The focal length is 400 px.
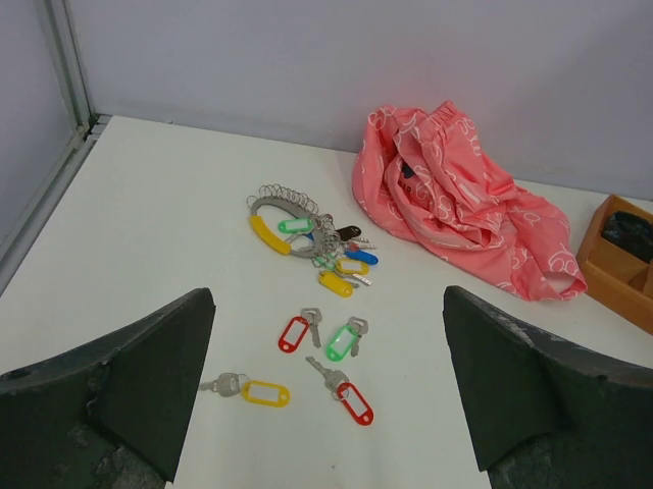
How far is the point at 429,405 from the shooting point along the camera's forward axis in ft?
1.41

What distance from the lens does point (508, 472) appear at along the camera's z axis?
95 mm

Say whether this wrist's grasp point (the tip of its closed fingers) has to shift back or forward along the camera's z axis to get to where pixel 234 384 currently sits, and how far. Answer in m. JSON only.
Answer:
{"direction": "forward", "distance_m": 0.249}

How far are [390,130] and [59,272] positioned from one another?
479mm

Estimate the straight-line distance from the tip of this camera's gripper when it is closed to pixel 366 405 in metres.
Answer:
0.31

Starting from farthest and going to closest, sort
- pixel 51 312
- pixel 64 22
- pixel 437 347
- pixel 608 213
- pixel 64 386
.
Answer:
pixel 608 213 → pixel 64 22 → pixel 437 347 → pixel 51 312 → pixel 64 386

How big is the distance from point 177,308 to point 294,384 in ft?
1.05

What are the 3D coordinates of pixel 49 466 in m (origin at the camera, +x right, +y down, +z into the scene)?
(-0.046, 0.036, 0.064)

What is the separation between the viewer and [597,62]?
0.65 metres

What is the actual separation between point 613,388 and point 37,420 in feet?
0.29

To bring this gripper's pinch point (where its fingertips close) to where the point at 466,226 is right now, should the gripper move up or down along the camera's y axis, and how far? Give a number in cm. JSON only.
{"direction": "up", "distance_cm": 4.4}

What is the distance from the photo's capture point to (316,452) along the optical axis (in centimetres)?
37.4

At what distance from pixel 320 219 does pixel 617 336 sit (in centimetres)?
45.8

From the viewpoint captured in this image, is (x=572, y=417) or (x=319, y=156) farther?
(x=319, y=156)

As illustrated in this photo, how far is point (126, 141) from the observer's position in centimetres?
61.2

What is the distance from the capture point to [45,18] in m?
0.53

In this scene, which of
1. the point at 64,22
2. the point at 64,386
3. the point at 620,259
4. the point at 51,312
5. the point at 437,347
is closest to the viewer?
the point at 64,386

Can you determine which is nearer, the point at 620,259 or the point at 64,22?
the point at 64,22

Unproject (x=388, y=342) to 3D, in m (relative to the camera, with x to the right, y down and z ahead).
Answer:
(0.066, 0.118, 0.473)

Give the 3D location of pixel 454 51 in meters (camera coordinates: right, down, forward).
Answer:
(0.192, -0.303, 0.623)

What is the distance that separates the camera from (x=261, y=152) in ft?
2.19

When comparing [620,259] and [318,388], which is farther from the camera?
[620,259]

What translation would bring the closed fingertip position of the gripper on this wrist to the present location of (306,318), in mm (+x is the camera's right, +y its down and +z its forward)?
(-28, 69, 319)

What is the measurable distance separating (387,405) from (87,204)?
447mm

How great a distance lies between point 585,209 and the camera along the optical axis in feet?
2.55

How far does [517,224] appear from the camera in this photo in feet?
2.06

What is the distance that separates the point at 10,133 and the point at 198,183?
22.8 centimetres
